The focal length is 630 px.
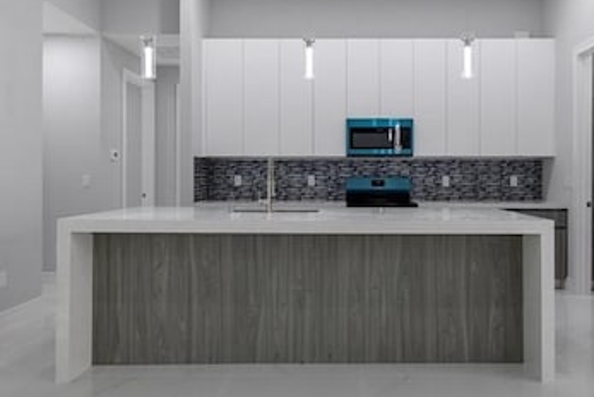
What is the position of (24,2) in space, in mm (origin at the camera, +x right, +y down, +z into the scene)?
(-1975, -1432, 4761)

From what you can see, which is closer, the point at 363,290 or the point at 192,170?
the point at 363,290

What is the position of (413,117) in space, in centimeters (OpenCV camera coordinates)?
(113, -79, 604)

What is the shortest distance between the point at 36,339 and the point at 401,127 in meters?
3.54

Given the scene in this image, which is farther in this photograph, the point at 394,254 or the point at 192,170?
the point at 192,170

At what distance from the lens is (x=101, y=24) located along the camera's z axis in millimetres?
6198

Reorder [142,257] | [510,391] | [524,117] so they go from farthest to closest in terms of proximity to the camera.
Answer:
[524,117], [142,257], [510,391]

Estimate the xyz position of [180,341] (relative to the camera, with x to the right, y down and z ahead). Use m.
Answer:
(-0.65, 0.81, 3.68)

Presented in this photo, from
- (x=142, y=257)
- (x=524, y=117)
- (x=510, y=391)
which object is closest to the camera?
(x=510, y=391)

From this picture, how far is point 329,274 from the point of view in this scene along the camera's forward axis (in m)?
3.61

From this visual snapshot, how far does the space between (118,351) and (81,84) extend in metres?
3.39

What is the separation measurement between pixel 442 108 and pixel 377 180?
0.94 m

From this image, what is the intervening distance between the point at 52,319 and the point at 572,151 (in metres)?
4.51

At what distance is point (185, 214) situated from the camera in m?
3.57

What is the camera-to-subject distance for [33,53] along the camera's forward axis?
490 centimetres

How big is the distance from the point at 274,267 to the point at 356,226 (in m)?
0.70

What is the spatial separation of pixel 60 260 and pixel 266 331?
1161mm

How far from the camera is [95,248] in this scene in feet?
12.0

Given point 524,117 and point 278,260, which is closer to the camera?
point 278,260

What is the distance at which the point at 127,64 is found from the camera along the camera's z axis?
6934 mm

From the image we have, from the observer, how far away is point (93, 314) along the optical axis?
3687mm

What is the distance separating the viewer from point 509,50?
6008mm

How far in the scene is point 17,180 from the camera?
4.69 meters
